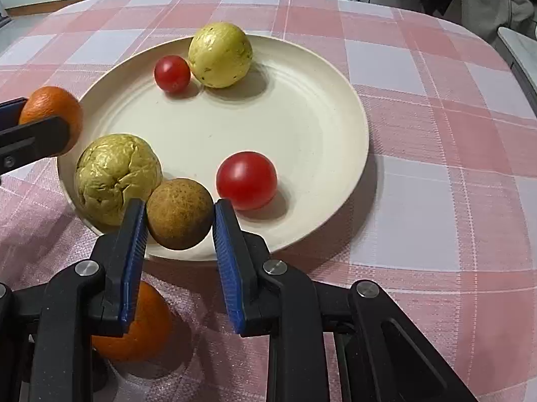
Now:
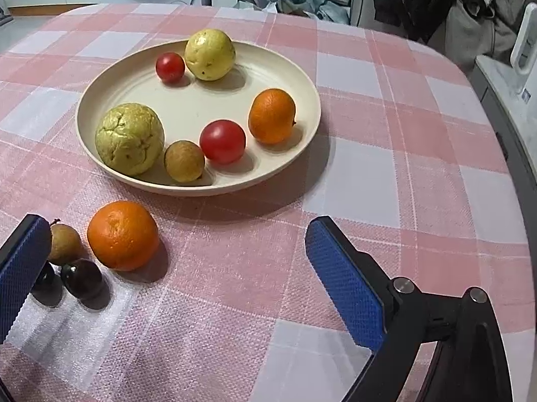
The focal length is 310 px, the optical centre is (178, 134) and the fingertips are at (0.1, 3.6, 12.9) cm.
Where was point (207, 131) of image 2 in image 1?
[226, 169]
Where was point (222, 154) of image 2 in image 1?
[248, 200]
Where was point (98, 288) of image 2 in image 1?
[104, 379]
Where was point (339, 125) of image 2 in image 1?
[384, 138]
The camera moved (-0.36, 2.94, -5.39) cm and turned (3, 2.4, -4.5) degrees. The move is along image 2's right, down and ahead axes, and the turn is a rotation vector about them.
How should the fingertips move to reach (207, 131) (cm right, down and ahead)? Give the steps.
Match in image 1: (226, 169)
Lens distortion: small
Corrected for the turn = (226, 169) rotated by (-3, -2.4, 4.5) degrees = (210, 188)
Shift in y = 188 - 131 = 57 px
Pixels from centre = 188 - 134 = 54 px
Depth = (focal length * move down - pixels from centre * move ahead) / shift = (310 * 2.94 - 54 * (-5.39)) / 57 = (911.4 - (-291.06)) / 57 = 1202.46 / 57 = 21.1 cm
Right of the camera = (x - centre x) * depth / focal length = (207 - 178) * 21.1 / 310 = 2.0 cm
Down from the camera = (y - centre y) * depth / focal length = (131 - 134) * 21.1 / 310 = -0.2 cm
Offset = (right, down, depth) - fingertips = (2.0, -0.2, 21.1) - (0.1, 3.6, 12.9) = (1.9, -3.8, 8.2) cm
Is that point where the fingertips would close? no
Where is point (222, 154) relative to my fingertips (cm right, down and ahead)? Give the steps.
Match in image 1: (248, 200)
Lens distortion: small
Corrected for the turn = (248, 200) rotated by (-3, -2.4, 4.5) degrees = (229, 221)
Shift in y = 221 - 154 = 67 px
Pixels from centre = 221 - 134 = 87 px
Depth = (focal length * move down - pixels from centre * move ahead) / shift = (310 * 2.94 - 87 * (-5.39)) / 67 = (911.4 - (-468.93)) / 67 = 1380.33 / 67 = 20.6 cm
Right of the camera = (x - centre x) * depth / focal length = (222 - 178) * 20.6 / 310 = 2.9 cm
Down from the camera = (y - centre y) * depth / focal length = (154 - 134) * 20.6 / 310 = 1.3 cm
Offset = (right, down, depth) - fingertips = (2.9, 1.3, 20.6) - (0.1, 3.6, 12.9) = (2.8, -2.3, 7.7) cm
Is that point where the fingertips would close? no
